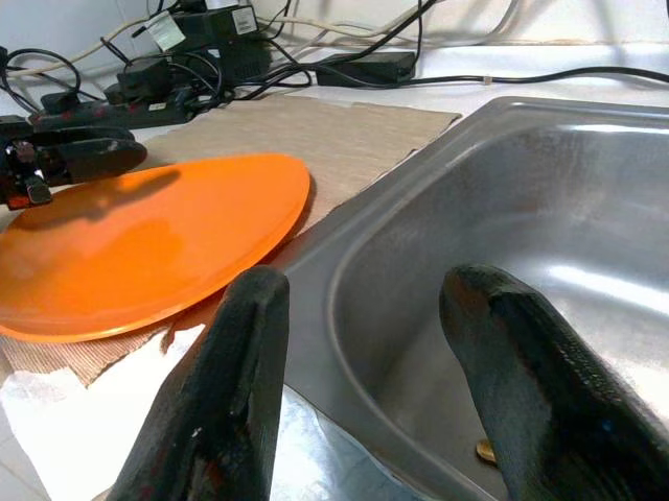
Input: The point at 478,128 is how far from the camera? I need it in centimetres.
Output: 40.8
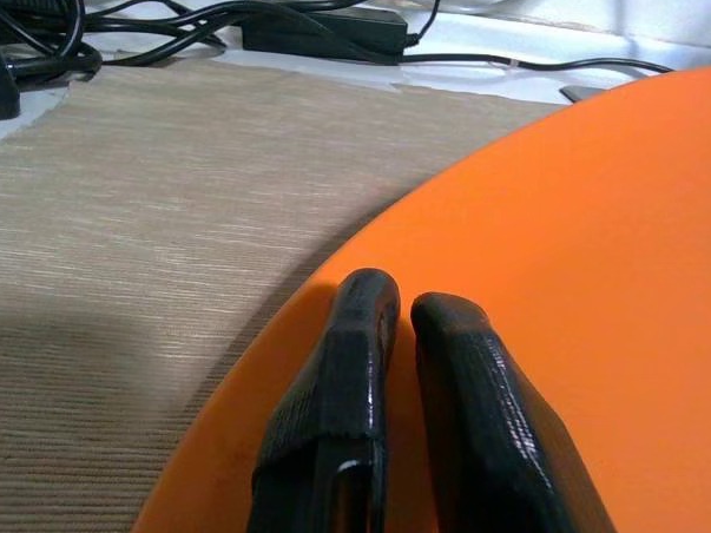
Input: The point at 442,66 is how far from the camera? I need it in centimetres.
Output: 41.8
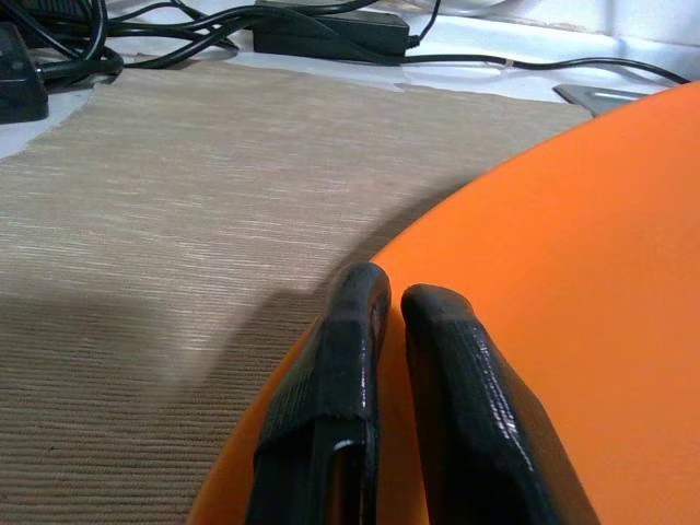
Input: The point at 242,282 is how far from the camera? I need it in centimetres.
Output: 15.2
